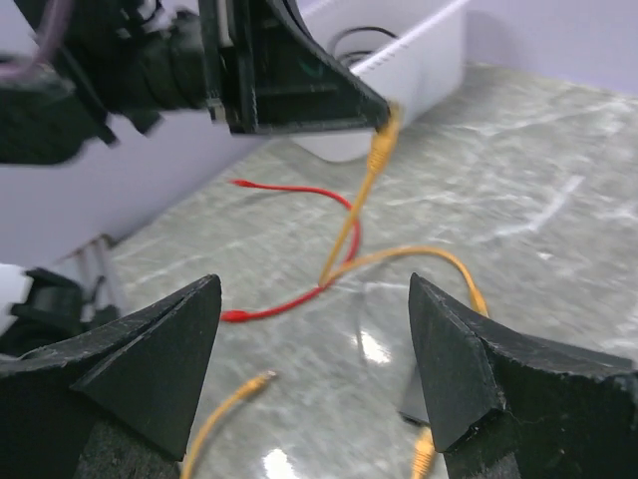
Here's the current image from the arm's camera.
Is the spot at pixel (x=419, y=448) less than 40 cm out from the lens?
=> yes
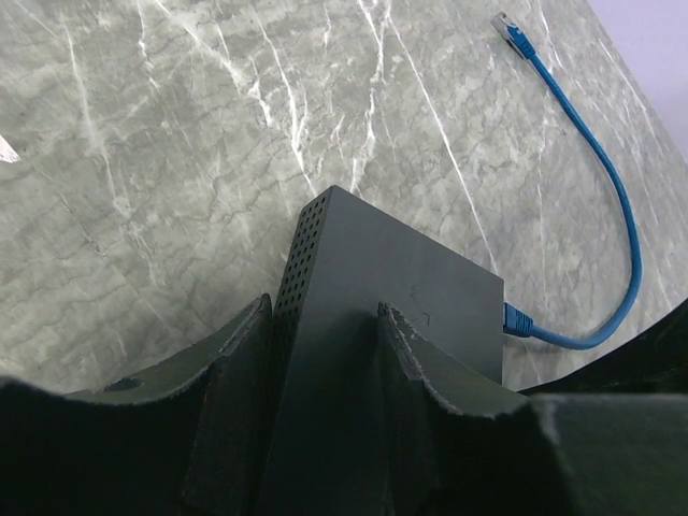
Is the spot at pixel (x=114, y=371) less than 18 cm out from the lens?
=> yes
